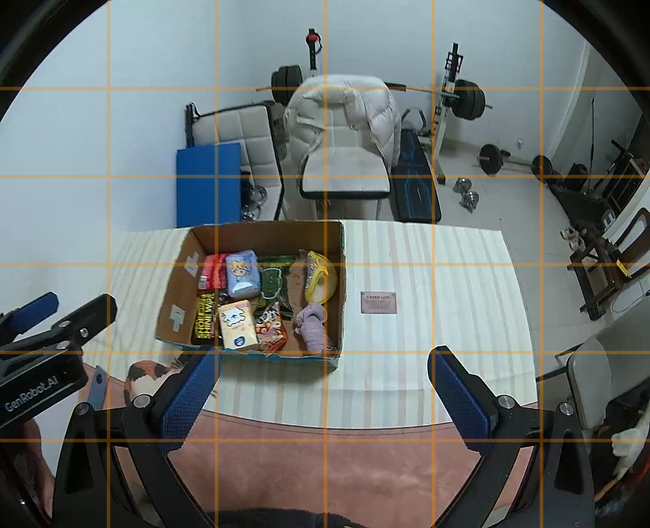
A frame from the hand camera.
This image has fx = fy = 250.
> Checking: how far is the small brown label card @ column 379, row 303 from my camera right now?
498 mm
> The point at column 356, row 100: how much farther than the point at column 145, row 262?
429 mm
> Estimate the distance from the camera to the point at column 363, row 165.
1177 mm
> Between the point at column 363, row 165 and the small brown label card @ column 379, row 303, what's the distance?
921 mm
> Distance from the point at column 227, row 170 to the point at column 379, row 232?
711 mm
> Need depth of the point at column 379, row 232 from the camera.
585 mm
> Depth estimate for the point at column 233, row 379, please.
434 mm
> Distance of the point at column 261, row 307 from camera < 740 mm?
yes
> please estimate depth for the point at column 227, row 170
924 mm
